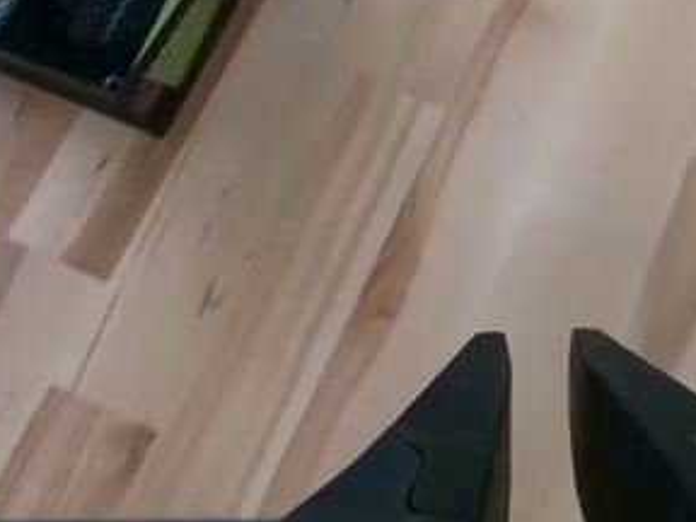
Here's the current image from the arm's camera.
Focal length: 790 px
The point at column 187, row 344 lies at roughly 297 mm from the camera.
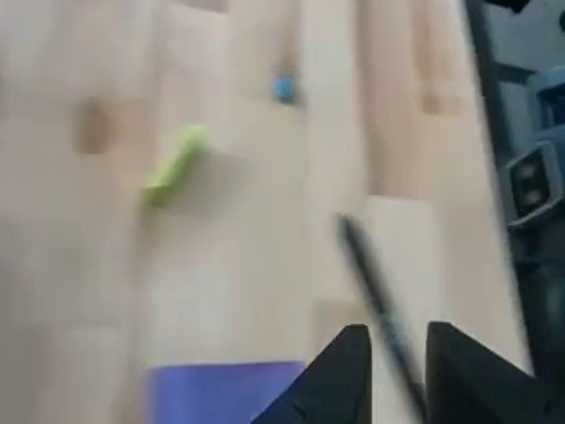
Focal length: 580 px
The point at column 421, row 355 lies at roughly 311 mm from the camera.
